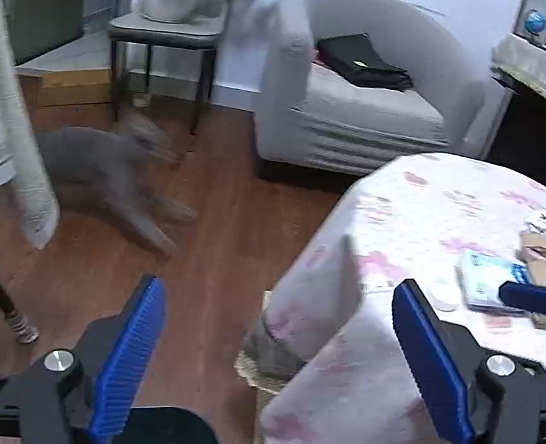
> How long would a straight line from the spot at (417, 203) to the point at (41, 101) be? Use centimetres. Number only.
169
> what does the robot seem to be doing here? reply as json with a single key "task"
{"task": "unclear, maybe reaching toward the small items on the table"}
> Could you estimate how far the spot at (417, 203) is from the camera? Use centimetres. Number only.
41
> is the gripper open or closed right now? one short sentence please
the gripper is open.
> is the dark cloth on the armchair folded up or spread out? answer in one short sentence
it looks folded up on the seat.
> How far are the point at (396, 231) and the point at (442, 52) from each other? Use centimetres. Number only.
120
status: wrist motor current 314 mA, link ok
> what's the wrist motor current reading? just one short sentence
the wrist motor current is 314 mA.
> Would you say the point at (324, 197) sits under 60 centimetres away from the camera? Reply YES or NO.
NO
